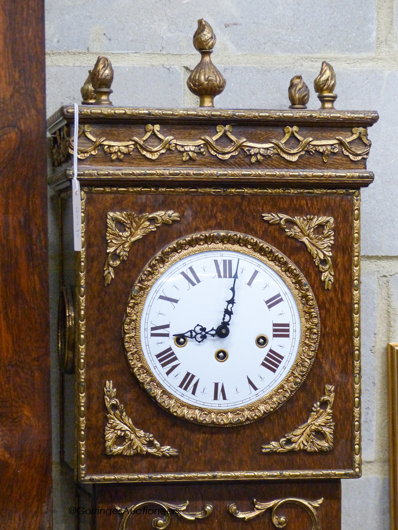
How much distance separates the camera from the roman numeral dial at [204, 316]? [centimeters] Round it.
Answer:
107 cm
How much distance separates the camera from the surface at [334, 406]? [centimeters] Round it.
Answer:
108 cm
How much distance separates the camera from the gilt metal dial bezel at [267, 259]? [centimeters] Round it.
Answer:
108 cm
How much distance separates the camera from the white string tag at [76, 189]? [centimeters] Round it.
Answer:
104 cm
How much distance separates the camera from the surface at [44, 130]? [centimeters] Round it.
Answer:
115 cm
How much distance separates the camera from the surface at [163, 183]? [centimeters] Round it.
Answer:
106 cm
